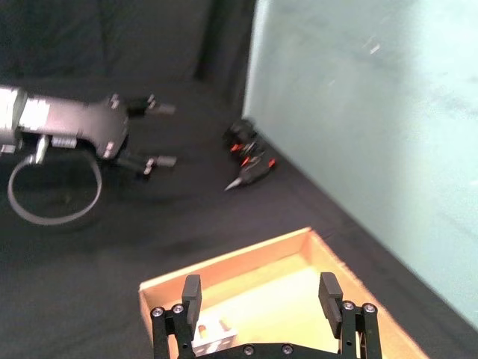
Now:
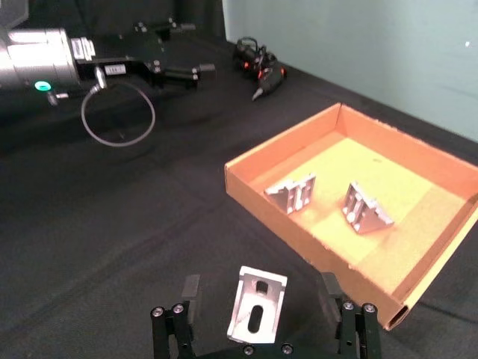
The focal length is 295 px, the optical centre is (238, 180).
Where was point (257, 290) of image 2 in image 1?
out of view
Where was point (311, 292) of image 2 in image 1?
out of view
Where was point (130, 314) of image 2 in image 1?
out of view
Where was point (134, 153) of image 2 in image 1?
[68, 225]
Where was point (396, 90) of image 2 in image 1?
[396, 202]
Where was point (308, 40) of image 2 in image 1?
[321, 125]
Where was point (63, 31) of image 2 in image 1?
[15, 91]
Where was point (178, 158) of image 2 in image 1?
[112, 245]
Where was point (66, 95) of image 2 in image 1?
[12, 148]
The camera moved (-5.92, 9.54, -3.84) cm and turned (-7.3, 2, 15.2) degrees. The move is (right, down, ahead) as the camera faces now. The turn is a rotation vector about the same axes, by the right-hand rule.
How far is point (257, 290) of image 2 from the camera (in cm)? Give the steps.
In image 1: out of view, so can't triangulate
Estimated depth ~ 23.1 cm
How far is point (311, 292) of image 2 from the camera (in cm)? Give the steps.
In image 1: out of view, so can't triangulate
Estimated depth ~ 24.7 cm
